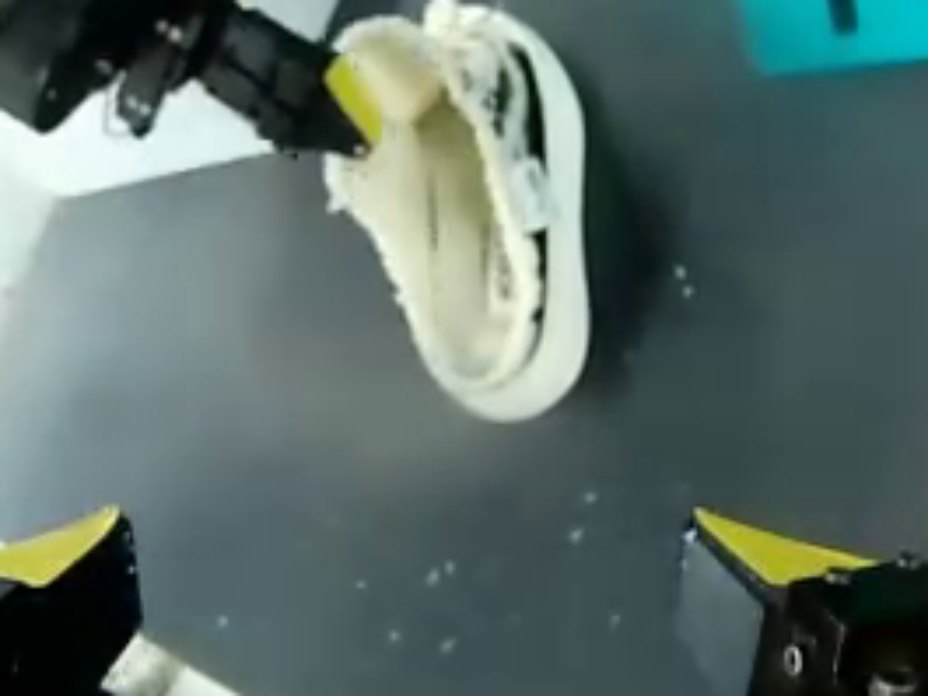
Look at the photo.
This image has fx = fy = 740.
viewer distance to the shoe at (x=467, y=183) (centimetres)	37.5
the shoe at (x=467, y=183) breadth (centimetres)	12.0
